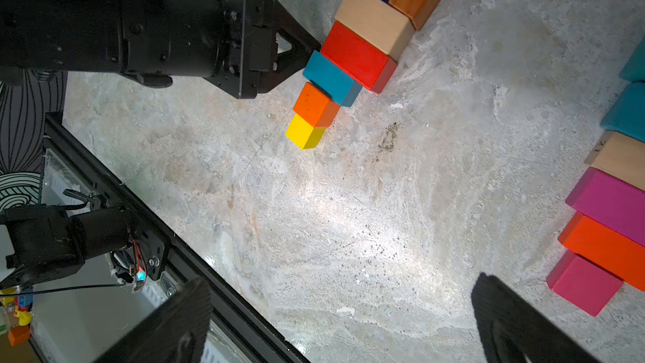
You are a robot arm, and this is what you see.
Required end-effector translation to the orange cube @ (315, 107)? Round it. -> 2 centimeters left; 2 centimeters up; 18 centimeters forward.
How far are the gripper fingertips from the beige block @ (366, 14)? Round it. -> 21 centimeters.
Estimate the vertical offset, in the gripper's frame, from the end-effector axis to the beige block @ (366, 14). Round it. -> 9 centimeters up.
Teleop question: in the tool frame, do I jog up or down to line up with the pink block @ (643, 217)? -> Down.
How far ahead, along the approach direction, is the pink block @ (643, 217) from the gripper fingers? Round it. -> 8 centimeters.
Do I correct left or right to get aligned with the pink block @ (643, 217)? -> Right.
